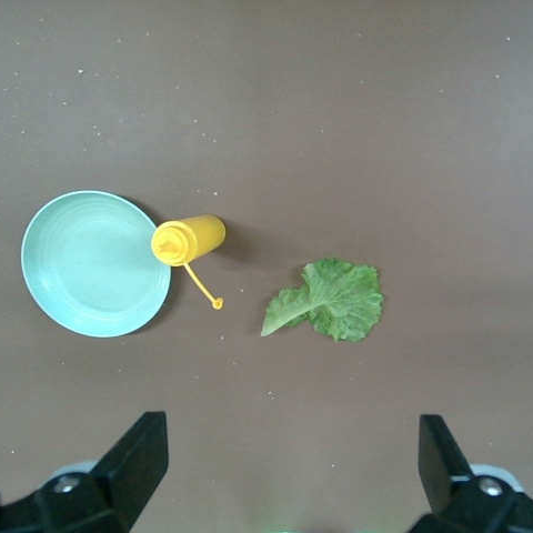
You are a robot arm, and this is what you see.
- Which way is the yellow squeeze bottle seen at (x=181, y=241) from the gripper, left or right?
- Going by the photo, left.
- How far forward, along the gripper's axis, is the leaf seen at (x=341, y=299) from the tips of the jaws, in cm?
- 41.8 cm along the approach axis.
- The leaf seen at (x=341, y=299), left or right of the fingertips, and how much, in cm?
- Something like 3.5 cm to the right.
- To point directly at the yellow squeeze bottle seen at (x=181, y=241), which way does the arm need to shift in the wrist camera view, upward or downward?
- Go up to aim at the yellow squeeze bottle seen at (x=181, y=241).
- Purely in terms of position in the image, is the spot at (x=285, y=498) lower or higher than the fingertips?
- The spot at (x=285, y=498) is lower in the image.
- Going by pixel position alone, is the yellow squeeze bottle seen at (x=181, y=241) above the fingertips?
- Yes.
